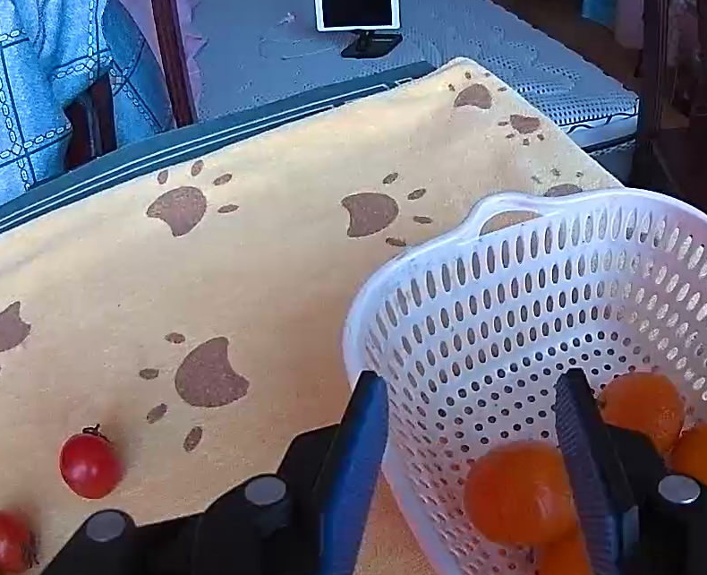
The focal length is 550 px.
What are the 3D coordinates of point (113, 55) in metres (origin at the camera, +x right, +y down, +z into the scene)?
(-0.362, -0.316, 0.693)

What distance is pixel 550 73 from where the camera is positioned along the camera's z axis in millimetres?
1171

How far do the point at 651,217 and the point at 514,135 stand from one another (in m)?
0.17

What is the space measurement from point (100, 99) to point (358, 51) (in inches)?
34.24

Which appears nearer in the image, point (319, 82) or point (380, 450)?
point (380, 450)

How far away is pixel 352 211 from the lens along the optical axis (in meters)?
0.35

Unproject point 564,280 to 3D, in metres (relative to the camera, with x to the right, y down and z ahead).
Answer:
(0.095, -0.002, 0.236)

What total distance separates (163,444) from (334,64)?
1.27m

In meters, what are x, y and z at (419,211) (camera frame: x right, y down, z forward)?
(0.040, -0.047, 0.339)

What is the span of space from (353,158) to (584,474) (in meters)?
0.32

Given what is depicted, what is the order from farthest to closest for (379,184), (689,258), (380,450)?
(379,184) > (689,258) > (380,450)

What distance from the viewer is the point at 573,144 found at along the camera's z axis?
1.142 feet

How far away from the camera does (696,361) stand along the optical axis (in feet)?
0.69

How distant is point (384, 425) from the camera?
0.12m

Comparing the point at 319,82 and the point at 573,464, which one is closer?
the point at 573,464

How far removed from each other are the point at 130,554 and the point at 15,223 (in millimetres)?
408

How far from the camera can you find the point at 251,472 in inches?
9.19

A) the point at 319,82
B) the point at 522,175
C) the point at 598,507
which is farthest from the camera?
the point at 319,82

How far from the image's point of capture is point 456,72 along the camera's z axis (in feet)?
1.37

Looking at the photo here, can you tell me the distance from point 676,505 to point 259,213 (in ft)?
1.05

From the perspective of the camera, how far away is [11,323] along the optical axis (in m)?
0.31

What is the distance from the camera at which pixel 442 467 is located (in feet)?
0.69

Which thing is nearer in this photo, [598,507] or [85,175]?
[598,507]
